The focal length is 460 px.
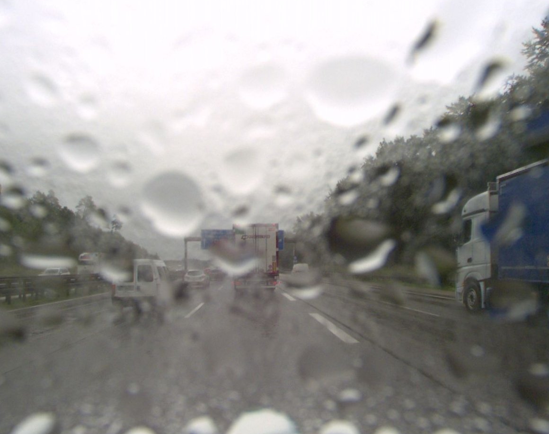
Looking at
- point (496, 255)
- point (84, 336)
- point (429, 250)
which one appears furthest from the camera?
point (429, 250)

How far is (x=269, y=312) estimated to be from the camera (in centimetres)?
2539

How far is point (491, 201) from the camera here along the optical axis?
1387cm

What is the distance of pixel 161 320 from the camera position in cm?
1515

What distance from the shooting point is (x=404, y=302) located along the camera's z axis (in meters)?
19.0

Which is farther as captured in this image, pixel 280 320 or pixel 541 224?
pixel 280 320

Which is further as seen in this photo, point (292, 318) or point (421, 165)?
point (421, 165)

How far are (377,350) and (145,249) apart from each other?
31.6ft

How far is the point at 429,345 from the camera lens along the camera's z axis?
8809 mm

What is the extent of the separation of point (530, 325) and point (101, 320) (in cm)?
1257

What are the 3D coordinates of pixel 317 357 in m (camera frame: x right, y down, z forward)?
(0.69, 2.32, 7.47)

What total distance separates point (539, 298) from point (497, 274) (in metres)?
1.95

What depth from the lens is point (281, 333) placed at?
82.7 feet

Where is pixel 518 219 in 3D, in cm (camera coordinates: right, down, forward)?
(620, 13, 1233)

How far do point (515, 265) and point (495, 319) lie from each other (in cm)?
157

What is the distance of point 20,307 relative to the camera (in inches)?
733

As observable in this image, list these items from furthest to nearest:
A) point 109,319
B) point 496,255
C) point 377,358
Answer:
point 109,319 > point 496,255 > point 377,358

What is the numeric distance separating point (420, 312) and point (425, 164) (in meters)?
41.5

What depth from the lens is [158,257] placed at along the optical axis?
50.5 ft

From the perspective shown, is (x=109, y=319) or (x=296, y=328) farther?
(x=296, y=328)

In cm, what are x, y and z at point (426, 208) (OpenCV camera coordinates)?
(1765, -79, 5624)

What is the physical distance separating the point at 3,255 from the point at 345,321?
259 ft

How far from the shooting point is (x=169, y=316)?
598 inches
